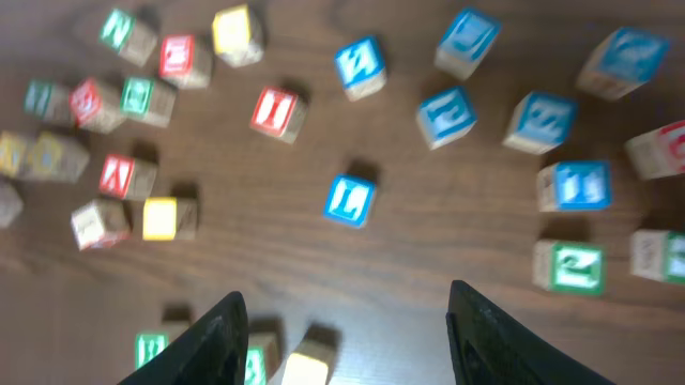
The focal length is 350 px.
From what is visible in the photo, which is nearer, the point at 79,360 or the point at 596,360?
the point at 596,360

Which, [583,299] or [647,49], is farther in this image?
[583,299]

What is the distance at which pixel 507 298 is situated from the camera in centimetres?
25.5

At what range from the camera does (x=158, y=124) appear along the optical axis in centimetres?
32.5

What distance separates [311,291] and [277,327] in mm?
43

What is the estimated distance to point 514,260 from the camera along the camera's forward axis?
0.256 meters

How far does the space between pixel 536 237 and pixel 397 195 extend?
0.106 metres

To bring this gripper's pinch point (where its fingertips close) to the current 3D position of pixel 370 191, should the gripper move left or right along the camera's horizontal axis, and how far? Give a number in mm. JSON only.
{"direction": "right", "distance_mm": 23}

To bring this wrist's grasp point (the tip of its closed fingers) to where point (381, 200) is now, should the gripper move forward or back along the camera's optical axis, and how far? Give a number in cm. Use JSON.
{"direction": "forward", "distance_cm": 18.4}

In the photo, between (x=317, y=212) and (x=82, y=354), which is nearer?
(x=317, y=212)

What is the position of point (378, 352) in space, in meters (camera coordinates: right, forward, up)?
(0.031, 0.271, -0.126)

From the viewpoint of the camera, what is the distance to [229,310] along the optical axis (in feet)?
0.271

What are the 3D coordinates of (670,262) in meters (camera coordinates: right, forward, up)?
(0.202, 0.210, -0.044)

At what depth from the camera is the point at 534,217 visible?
25.5 cm

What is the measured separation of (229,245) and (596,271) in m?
0.272

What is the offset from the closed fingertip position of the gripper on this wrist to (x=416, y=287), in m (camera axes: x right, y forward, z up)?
(0.060, 0.174, -0.040)

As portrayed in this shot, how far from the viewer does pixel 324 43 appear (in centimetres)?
29.8

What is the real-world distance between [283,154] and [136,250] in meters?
0.167

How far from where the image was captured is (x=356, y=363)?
27.3 cm

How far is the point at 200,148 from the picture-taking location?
31.5 centimetres

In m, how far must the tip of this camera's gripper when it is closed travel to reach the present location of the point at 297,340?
0.212

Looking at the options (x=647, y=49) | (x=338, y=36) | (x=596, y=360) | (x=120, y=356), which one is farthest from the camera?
(x=120, y=356)

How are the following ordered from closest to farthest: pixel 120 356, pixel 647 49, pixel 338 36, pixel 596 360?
pixel 647 49 < pixel 596 360 < pixel 338 36 < pixel 120 356

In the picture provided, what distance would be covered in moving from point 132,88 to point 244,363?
291 mm

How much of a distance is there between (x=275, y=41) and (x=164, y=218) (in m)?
0.180

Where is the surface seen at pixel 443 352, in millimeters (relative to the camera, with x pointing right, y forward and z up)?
(79, 261, -122)

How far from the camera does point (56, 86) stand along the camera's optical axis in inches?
12.69
